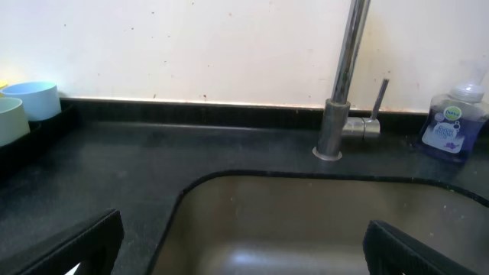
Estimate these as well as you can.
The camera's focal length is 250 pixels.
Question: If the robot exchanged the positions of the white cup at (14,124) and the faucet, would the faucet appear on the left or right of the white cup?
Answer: left

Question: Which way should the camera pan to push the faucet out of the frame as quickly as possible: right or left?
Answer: left

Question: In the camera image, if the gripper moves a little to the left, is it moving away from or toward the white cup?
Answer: toward

